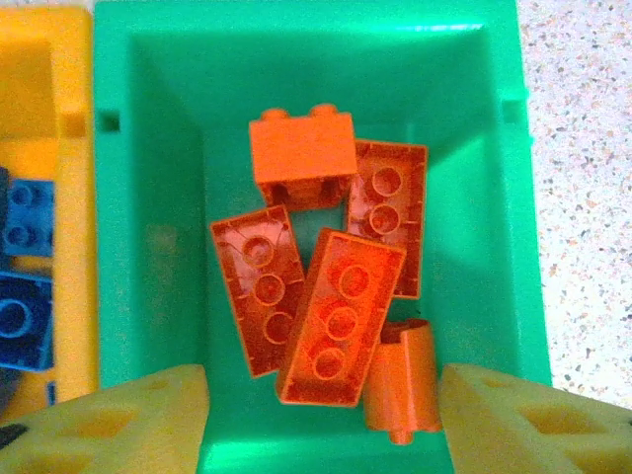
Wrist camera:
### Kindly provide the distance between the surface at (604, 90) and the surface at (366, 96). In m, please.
0.134

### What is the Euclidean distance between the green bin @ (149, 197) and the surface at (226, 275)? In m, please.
0.050

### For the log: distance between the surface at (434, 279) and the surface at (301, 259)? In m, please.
0.058

